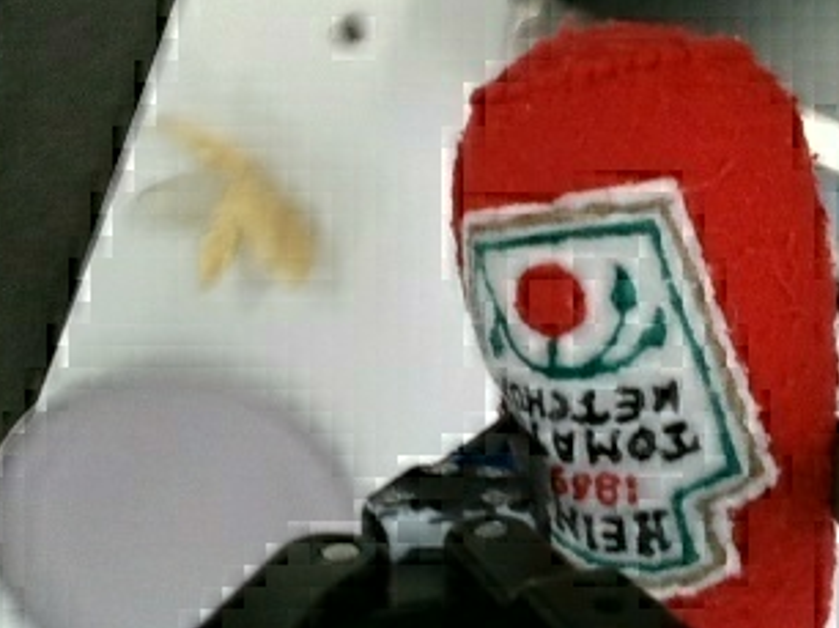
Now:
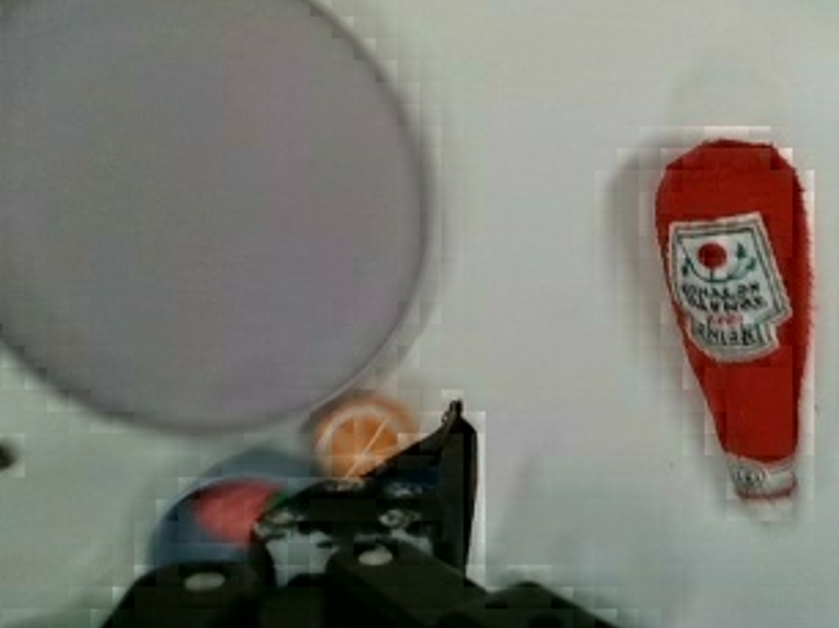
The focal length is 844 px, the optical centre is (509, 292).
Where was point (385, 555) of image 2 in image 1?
on the gripper
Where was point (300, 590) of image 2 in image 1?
on the gripper
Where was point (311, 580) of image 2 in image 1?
on the gripper
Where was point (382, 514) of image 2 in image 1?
on the gripper
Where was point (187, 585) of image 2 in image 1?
on the gripper
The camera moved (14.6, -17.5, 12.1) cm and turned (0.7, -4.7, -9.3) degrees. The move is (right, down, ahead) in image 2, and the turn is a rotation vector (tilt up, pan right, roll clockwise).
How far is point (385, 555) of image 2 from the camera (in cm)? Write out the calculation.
Match in image 1: it moves with the camera, so can't triangulate
Depth ≈ 10.1 cm
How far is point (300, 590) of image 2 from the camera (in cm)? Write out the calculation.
Match in image 1: it moves with the camera, so can't triangulate
Depth ≈ 10.3 cm
